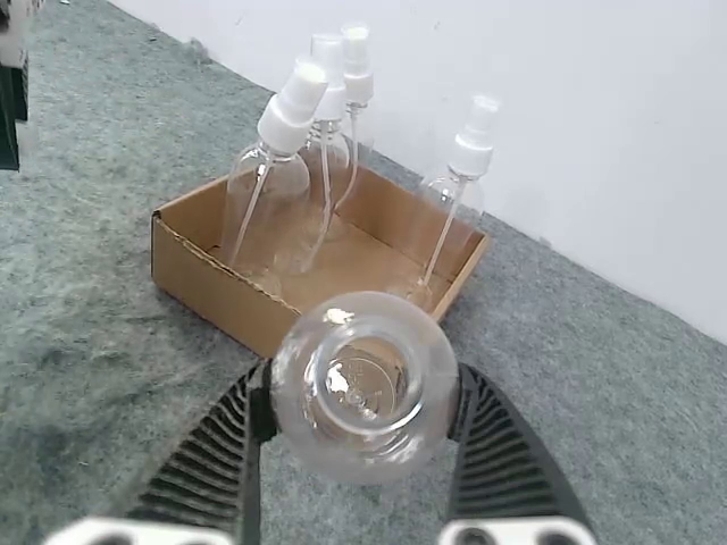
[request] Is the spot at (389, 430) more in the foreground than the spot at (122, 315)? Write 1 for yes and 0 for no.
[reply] 1
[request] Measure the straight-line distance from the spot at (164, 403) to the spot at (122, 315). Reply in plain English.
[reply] About 6.4 centimetres apart.
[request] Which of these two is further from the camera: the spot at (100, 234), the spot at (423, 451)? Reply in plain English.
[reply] The spot at (100, 234) lies farther out.
